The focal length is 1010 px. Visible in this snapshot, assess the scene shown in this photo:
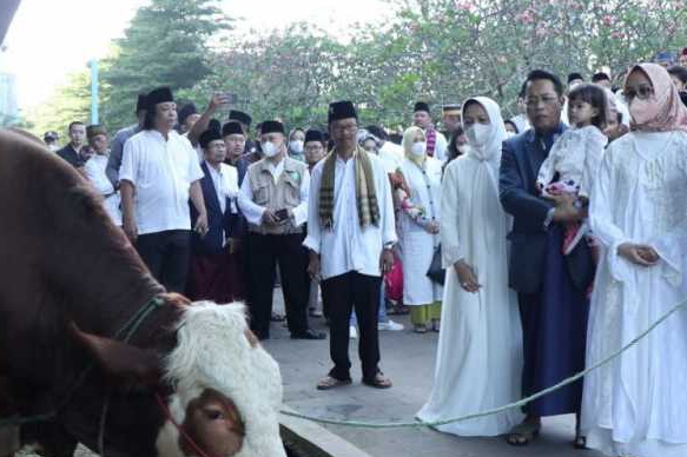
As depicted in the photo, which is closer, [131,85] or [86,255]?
[86,255]

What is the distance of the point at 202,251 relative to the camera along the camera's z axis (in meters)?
10.2

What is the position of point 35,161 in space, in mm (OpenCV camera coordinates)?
(-1163, -253, 3952)

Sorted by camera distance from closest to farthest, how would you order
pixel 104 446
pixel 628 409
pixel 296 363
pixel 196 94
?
1. pixel 104 446
2. pixel 628 409
3. pixel 296 363
4. pixel 196 94

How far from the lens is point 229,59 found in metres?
26.0

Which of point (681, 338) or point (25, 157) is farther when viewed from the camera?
point (681, 338)

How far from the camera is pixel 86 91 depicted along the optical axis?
4992cm

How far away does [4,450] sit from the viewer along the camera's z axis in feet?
13.0

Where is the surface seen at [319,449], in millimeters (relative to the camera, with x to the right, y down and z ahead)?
(-129, 1225, 5635)

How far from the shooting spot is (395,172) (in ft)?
34.5

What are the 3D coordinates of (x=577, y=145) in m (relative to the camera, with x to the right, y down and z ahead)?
(1.40, -0.50, 5.95)

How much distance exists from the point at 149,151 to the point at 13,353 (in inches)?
204

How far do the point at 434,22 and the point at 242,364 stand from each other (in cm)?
1438

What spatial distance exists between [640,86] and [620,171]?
492 millimetres

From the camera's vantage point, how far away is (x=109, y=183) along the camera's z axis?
10.2 m

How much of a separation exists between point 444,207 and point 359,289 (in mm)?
1581

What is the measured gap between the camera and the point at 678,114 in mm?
5673

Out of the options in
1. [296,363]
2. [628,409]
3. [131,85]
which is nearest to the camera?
[628,409]

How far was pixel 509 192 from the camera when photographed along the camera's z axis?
605cm

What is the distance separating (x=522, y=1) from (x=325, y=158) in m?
8.25

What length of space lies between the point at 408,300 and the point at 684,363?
5.26 metres

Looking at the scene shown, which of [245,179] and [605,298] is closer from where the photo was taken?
[605,298]

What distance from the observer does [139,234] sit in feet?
28.7
